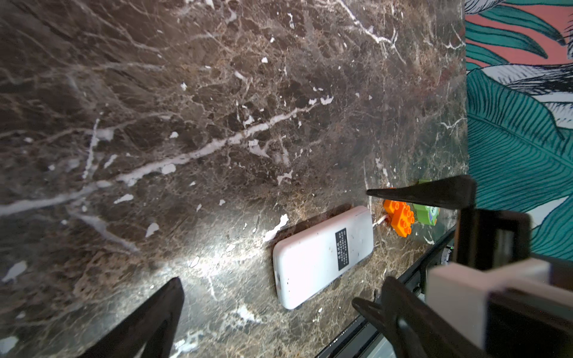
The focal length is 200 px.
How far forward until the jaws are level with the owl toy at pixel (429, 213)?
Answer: 20.7 cm
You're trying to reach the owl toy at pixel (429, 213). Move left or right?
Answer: Right
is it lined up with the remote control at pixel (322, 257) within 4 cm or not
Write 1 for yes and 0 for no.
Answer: 0
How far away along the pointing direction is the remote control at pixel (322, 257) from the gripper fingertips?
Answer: 7.2 cm
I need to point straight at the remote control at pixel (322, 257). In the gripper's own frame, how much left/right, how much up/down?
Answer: 4.1 cm right; 6.2 cm down
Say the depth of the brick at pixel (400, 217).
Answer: 27.6 cm
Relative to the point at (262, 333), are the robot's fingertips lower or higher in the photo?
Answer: Higher
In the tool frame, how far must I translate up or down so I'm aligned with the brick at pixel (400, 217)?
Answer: 8.7 cm down
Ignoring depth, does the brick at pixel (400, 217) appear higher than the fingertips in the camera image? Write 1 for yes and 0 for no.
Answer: 1
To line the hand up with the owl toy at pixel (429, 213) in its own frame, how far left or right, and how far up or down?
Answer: 25.4 cm right; 12.0 cm down
